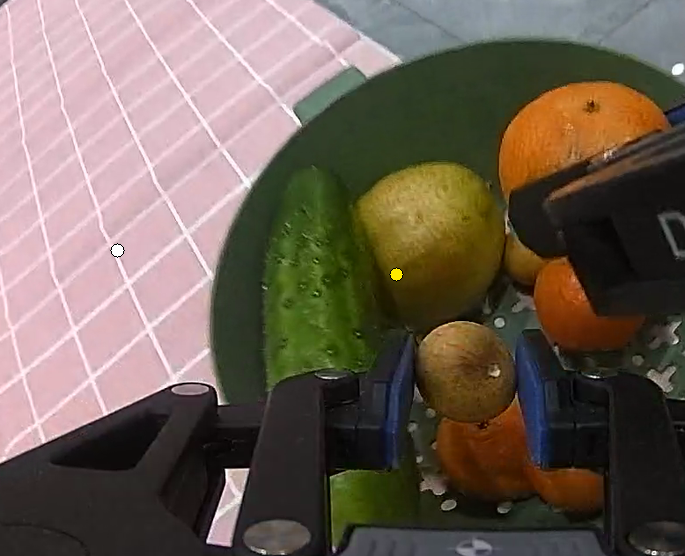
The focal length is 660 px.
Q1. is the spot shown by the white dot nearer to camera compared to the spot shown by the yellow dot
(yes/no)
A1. no

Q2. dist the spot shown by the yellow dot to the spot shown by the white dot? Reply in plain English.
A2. Roughly 21.9 cm in a straight line.

